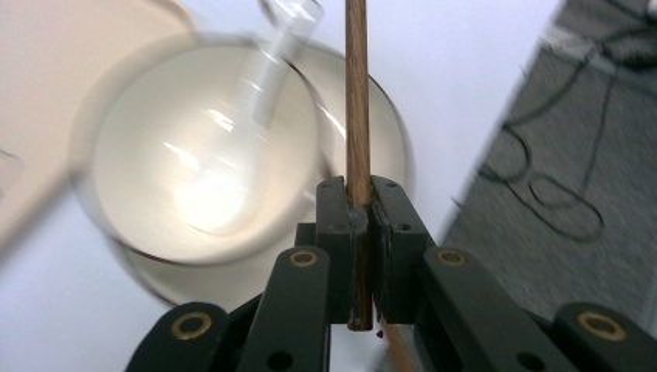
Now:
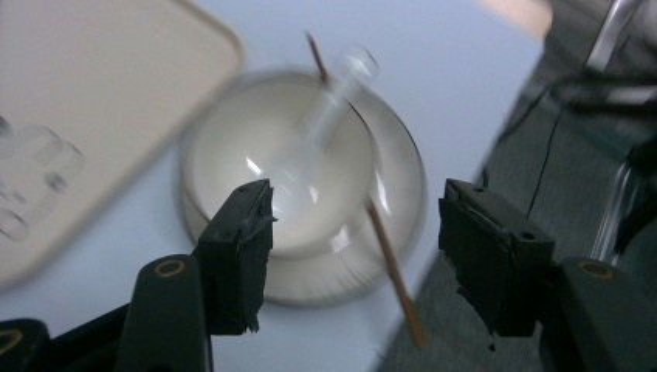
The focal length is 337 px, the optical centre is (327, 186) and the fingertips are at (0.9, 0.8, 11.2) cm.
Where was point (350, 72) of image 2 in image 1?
[285, 20]
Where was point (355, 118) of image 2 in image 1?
[295, 76]
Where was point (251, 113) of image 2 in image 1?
[174, 90]
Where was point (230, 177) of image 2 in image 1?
[161, 169]
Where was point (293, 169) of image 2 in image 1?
[235, 155]
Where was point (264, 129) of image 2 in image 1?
[194, 107]
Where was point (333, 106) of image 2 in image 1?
[270, 65]
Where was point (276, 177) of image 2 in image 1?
[216, 166]
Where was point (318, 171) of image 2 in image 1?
[265, 152]
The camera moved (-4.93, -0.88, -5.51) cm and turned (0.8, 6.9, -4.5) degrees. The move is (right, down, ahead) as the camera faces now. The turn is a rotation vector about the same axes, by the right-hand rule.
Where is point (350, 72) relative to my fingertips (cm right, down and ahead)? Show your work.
In image 1: (285, 20)
Lens distortion: small
Without the rotation = (285, 20) rotated by (-0.8, -6.9, 4.5) degrees = (257, 18)
Parallax in x = 257 - 350 = -93 px
Pixels from centre = 257 - 327 = -70 px
Depth = (focal length * move right - pixels from centre * move ahead) / parallax = (337 * (-4.93) - (-70) * (-5.51)) / (-93) = (-1661.41 - 385.7) / (-93) = -2047.11 / (-93) = 22.0 cm
Right of the camera = (x - centre x) * depth / focal length = (350 - 327) * 22.0 / 337 = 1.5 cm
Down from the camera = (y - centre y) * depth / focal length = (72 - 186) * 22.0 / 337 = -7.4 cm
From the fingertips = (right, down, depth) - fingertips = (1.5, -7.4, 22.0) - (0.9, 0.8, 11.2) = (0.6, -8.2, 10.8) cm
Would the fingertips close on that exact spot? no
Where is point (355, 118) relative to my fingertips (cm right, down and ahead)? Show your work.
In image 1: (295, 76)
Lens distortion: small
Without the rotation = (295, 76) rotated by (-0.8, -6.9, 4.5) degrees = (262, 76)
Parallax in x = 262 - 355 = -93 px
Pixels from centre = 262 - 327 = -65 px
Depth = (focal length * move right - pixels from centre * move ahead) / parallax = (337 * (-4.93) - (-65) * (-5.51)) / (-93) = (-1661.41 - 358.15) / (-93) = -2019.56 / (-93) = 21.7 cm
Right of the camera = (x - centre x) * depth / focal length = (355 - 327) * 21.7 / 337 = 1.8 cm
Down from the camera = (y - centre y) * depth / focal length = (118 - 186) * 21.7 / 337 = -4.4 cm
From the fingertips = (right, down, depth) - fingertips = (1.8, -4.4, 21.7) - (0.9, 0.8, 11.2) = (0.9, -5.2, 10.5) cm
Would the fingertips close on that exact spot? no
